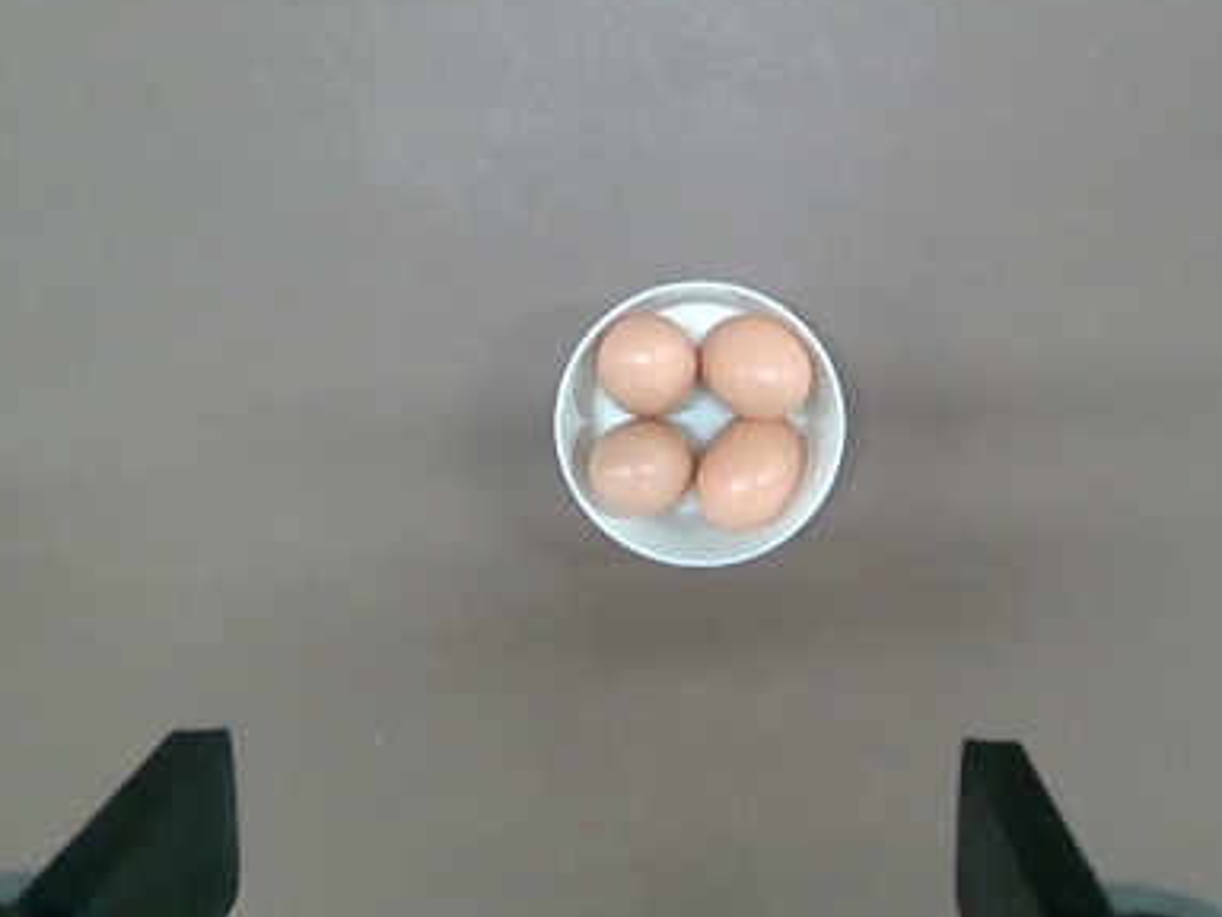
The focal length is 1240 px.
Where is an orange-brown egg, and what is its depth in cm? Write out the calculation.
Location: (641, 463)
Edge pixels: (590, 468), (692, 468)
Size in the image = 692 - 590 = 102 px
Physical size ≈ 4.3 cm
Depth = focal length * physical size / size in the image = 1240 * 4.3 / 102 = 52.3 cm
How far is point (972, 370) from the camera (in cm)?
55.5
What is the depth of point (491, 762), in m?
0.57
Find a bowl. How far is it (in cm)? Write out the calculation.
Location: (676, 536)
Edge pixels: (555, 423), (844, 423)
Size in the image = 844 - 555 = 289 px
Physical size ≈ 12.2 cm
Depth = focal length * physical size / size in the image = 1240 * 12.2 / 289 = 52.3 cm
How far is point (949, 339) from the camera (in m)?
0.55
